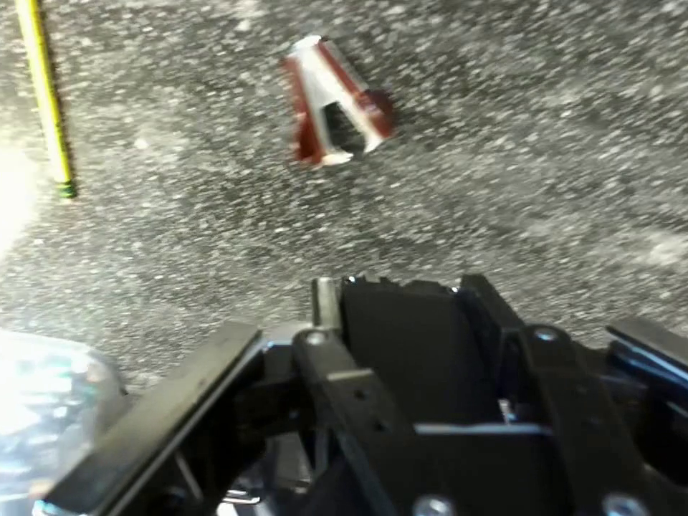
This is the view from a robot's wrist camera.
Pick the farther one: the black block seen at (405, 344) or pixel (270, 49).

pixel (270, 49)

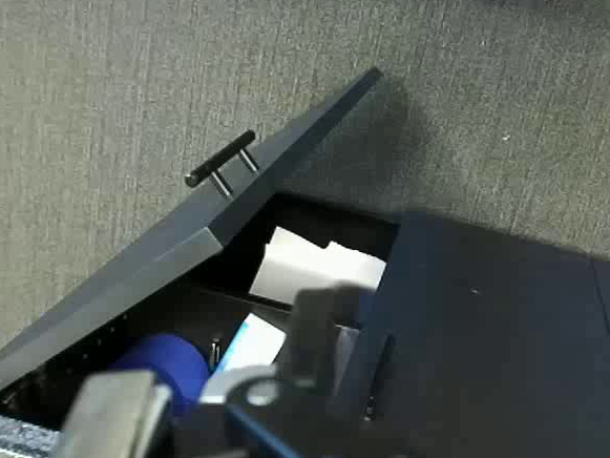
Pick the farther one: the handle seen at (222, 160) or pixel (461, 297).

pixel (461, 297)

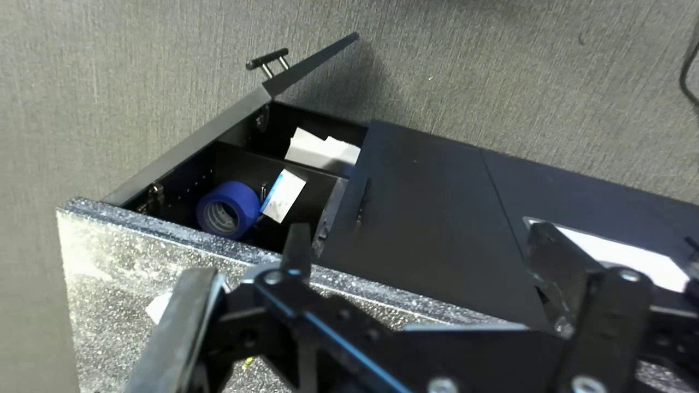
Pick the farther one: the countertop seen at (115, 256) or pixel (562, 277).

countertop seen at (115, 256)

